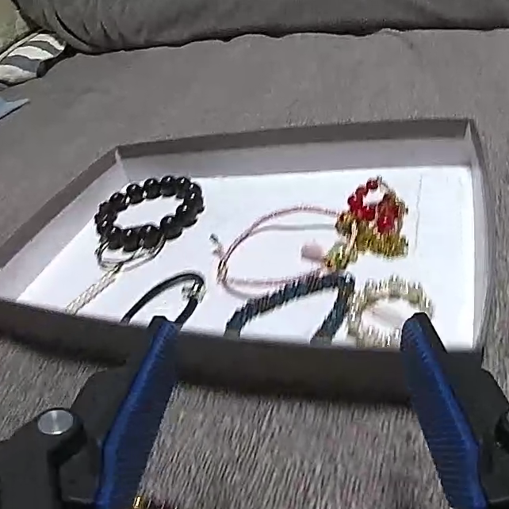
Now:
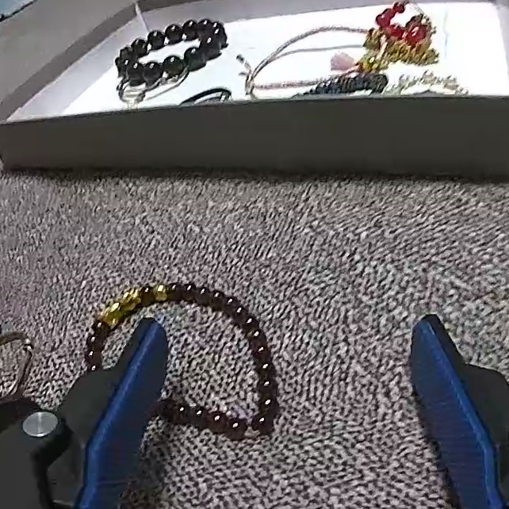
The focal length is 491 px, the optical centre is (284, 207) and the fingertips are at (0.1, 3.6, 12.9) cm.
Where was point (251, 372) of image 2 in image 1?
out of view
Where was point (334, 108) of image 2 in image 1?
[295, 350]
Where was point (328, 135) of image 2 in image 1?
[290, 367]
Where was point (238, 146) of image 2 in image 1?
[208, 364]
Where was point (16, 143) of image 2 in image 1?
out of view
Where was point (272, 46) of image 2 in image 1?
[245, 224]
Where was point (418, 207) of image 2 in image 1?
[370, 440]
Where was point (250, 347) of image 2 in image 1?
out of view
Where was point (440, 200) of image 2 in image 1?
[391, 433]
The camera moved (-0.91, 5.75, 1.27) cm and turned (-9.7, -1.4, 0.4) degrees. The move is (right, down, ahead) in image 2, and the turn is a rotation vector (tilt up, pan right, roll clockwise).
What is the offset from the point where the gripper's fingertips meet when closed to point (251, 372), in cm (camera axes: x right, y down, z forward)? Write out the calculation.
Same point in image 1: out of view, so can't triangulate
Depth by eye ≈ 13.2 cm
Right of the camera ≈ -0.9 cm
Down from the camera ≈ 4.6 cm
Offset = (right, down, depth) - fingertips = (-0.9, 4.6, 13.2) - (0.1, 3.6, 12.9) = (-1.0, 1.0, 0.3) cm
Between the fingers? maybe
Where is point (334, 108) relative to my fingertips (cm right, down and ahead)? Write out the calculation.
Same point in image 1: (295, 350)
Lens distortion: small
Without the rotation = (295, 350) rotated by (9.7, 1.4, -0.4) degrees = (307, 263)
Disparity in y = 263 - 108 = 155 px
Pixels from centre = 263 - 207 = 56 px
Depth = (focal length * move down - pixels from centre * move ahead) / disparity = (491 * 5.75 - 56 * 1.27) / 155 = (2823.25 - 71.12) / 155 = 2752.13 / 155 = 17.8 cm
Right of the camera = (x - centre x) * depth / focal length = (334 - 284) * 17.8 / 491 = 1.8 cm
Down from the camera = (y - centre y) * depth / focal length = (108 - 207) * 17.8 / 491 = -3.6 cm
Offset = (right, down, depth) - fingertips = (1.8, -3.6, 17.8) - (0.1, 3.6, 12.9) = (1.7, -7.2, 4.9) cm
Between the fingers? no
